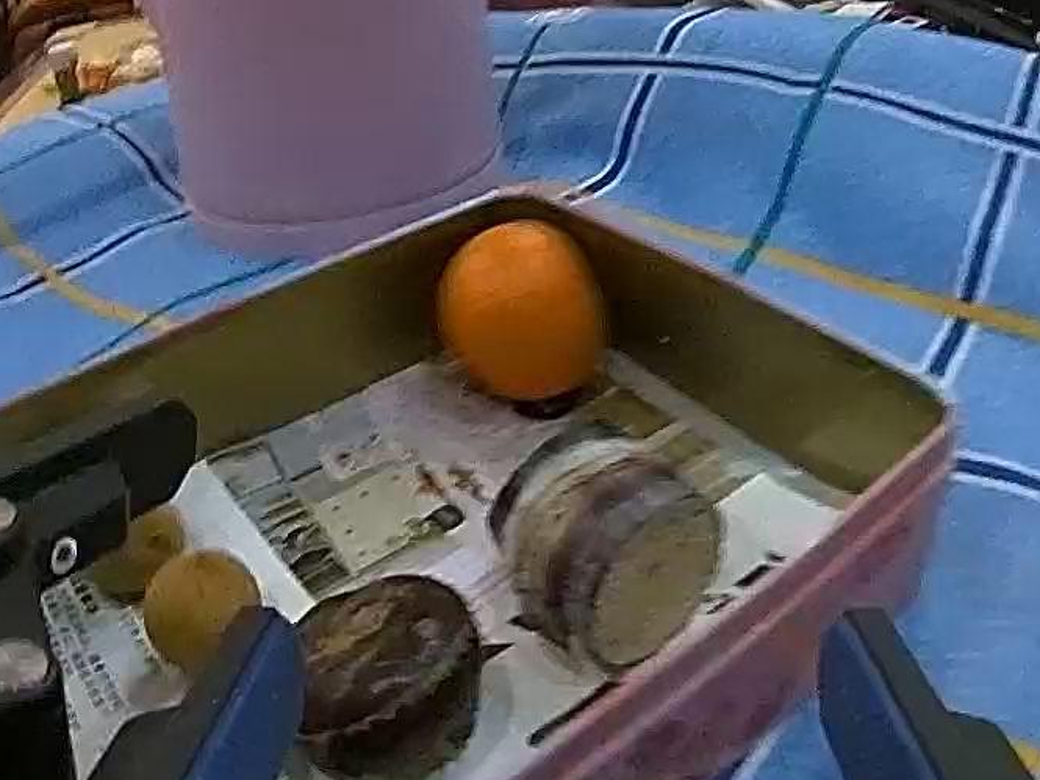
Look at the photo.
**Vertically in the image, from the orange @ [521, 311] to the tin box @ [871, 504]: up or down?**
down

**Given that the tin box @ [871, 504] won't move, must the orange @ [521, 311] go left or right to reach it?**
right

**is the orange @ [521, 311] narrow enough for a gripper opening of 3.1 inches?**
yes

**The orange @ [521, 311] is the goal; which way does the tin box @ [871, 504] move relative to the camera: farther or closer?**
farther

